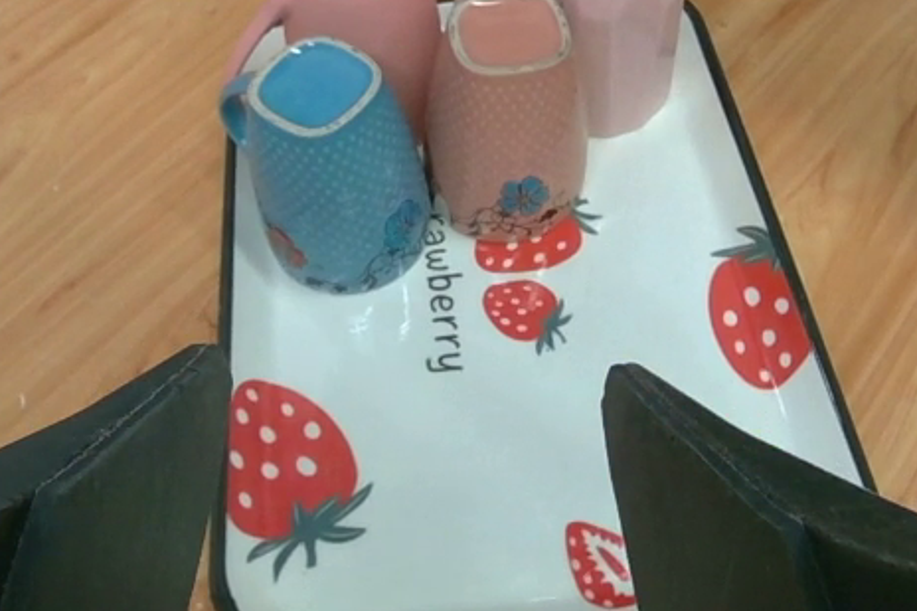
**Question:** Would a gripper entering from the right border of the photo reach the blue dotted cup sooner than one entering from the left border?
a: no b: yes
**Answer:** a

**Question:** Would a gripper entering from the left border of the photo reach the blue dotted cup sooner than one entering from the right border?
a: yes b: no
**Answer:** a

